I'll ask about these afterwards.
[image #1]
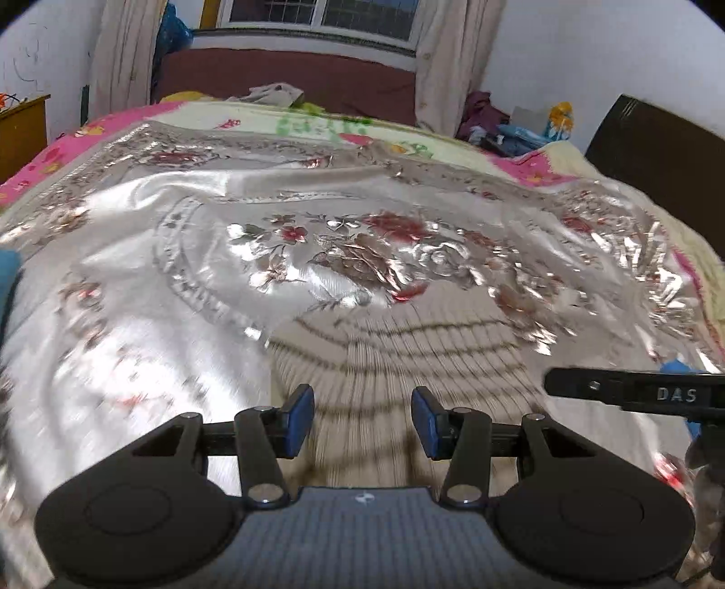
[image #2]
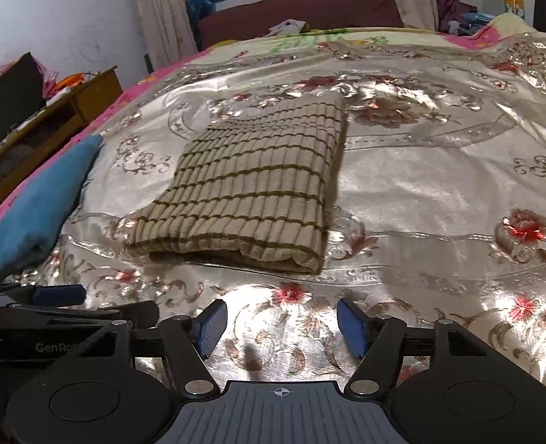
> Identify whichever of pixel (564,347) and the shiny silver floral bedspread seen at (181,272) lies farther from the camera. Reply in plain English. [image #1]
The more distant is pixel (564,347).
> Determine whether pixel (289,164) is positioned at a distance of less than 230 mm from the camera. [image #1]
no
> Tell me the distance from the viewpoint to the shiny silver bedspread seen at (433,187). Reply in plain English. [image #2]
It's roughly 251 mm from the lens.
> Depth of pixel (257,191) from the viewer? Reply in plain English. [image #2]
244 mm from the camera.
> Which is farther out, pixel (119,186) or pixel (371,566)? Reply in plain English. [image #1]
That would be pixel (119,186).
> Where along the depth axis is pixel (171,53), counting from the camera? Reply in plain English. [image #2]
Roughly 2035 mm.
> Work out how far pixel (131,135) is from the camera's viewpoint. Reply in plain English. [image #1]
Estimated at 572 mm.
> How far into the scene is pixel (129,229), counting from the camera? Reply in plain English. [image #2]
Roughly 304 mm.
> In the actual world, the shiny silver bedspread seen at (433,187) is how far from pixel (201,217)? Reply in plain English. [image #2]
My estimate is 227 mm.
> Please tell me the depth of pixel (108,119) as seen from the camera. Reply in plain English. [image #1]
628 mm.
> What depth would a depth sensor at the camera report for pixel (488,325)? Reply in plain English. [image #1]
It's about 281 mm away.
